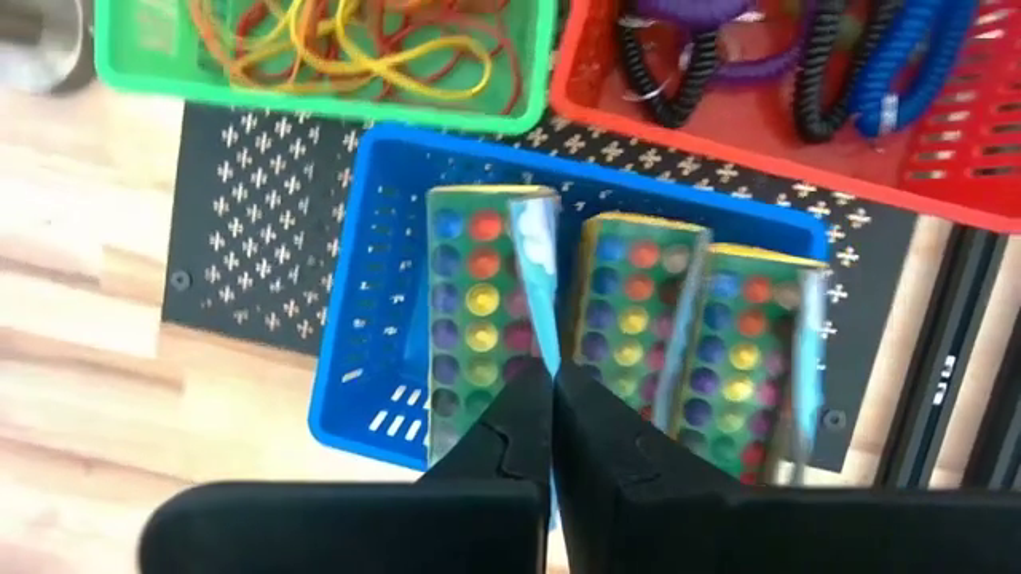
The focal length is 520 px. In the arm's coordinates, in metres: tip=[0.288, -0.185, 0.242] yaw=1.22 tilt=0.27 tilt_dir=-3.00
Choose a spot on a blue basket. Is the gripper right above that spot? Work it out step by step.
Blue basket: at (370, 303)
Going straight down, the gripper lands at: (570, 273)
Gap right in the image: about -0.071 m
Gap up in the image: about 0.004 m
Image right, in the arm's axes = (cos(yaw), sin(yaw)) = (cos(1.22), sin(1.22)) = (0.344, 0.939)
Image up, in the arm's axes = (-sin(yaw), cos(yaw)) = (-0.939, 0.344)
Move = gap right * image right + gap up * image up = -0.071 * (0.344, 0.939) + 0.004 * (-0.939, 0.344) = (-0.028, -0.065) m
Target = tip + move = (0.288, -0.185) + (-0.028, -0.065) = (0.260, -0.250) m
Distance to move = sqrt((-0.028)^2 + (-0.065)^2) = 0.071 m
Lined up (within 0.02 m)? 0.071 >= 0.02, so no
